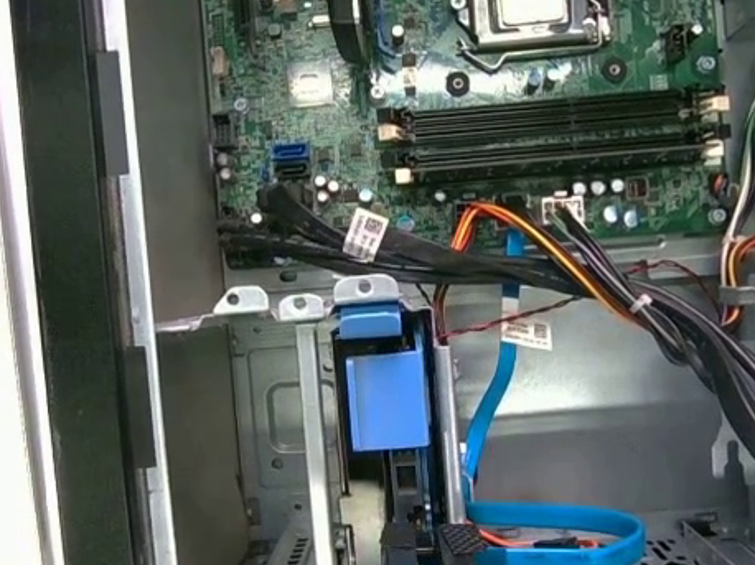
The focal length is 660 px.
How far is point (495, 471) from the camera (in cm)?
33.8
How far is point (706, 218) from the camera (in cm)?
31.3
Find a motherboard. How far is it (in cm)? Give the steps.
Pixel: (424, 56)
Edges: (210, 70), (719, 70)
Span in the image = 719 − 210 = 509 px
True span ≈ 24.4 cm
Depth = focal length × true span / span in the image = 660 × 24.4 / 509 = 31.6 cm
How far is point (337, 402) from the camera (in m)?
0.18
